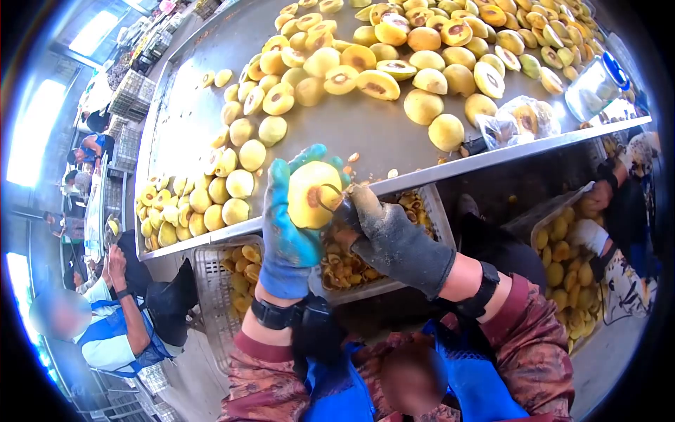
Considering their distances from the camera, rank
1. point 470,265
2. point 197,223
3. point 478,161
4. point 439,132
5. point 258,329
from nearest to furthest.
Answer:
point 470,265
point 258,329
point 478,161
point 439,132
point 197,223

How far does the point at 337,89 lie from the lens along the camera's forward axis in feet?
1.165

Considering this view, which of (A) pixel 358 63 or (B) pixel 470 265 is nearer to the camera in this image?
(B) pixel 470 265

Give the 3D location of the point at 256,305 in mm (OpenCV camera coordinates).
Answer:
(-99, 121, 236)

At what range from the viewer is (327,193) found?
9.70 inches

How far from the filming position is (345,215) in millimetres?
229

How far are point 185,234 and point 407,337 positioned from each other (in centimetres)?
55.0

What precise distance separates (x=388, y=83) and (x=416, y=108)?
0.203 ft

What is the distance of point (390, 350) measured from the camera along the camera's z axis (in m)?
0.260

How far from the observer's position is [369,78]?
31.1cm

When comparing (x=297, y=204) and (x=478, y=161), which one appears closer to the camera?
(x=297, y=204)

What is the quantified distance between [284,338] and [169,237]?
45.5 centimetres

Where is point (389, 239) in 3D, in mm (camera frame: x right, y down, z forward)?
(51, 31, 204)

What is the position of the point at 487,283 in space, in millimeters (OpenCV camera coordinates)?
(158, 79, 176)

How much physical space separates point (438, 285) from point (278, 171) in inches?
7.58

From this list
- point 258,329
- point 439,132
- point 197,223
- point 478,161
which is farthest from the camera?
point 197,223

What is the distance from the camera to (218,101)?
53.8 cm

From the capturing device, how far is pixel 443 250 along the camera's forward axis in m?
0.206

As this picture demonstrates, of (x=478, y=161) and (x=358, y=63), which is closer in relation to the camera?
(x=478, y=161)

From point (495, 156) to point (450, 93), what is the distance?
145 millimetres

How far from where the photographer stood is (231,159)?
417 mm

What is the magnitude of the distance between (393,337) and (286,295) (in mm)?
185

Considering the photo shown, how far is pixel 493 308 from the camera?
16.9cm
